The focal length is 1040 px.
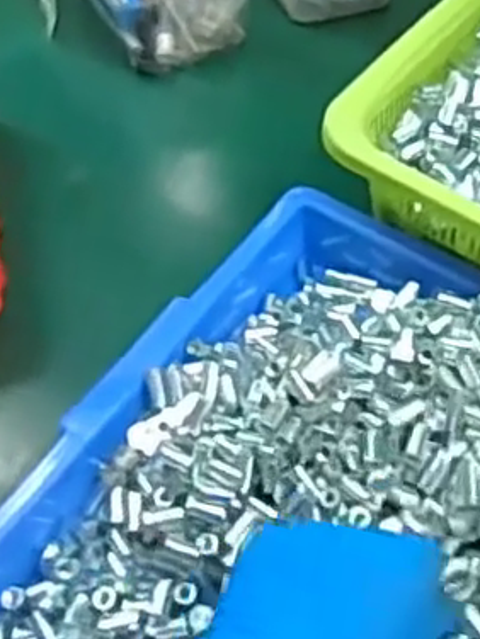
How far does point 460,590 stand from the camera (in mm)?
461

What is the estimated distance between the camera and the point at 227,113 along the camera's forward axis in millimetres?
751

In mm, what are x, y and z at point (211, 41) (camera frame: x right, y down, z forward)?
(-20, -191, 699)

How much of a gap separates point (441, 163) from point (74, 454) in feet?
0.79

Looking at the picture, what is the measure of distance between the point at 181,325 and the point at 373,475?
0.12 meters

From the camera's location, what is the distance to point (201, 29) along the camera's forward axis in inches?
27.28

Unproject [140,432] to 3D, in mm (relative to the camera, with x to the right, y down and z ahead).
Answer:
(-45, 50, 489)

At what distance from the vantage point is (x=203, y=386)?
492 mm

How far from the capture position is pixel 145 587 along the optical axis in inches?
18.36

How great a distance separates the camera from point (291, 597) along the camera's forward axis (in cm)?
41.5

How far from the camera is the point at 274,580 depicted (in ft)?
1.38

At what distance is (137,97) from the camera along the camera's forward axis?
0.72 meters

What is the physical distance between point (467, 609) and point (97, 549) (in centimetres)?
16.0

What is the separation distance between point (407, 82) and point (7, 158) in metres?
0.25

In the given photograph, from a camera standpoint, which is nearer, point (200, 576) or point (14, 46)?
point (200, 576)

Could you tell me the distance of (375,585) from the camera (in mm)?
421

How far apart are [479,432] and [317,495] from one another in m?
0.08

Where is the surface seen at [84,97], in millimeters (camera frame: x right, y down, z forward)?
(-117, -166, 771)

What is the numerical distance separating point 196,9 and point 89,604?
400 millimetres
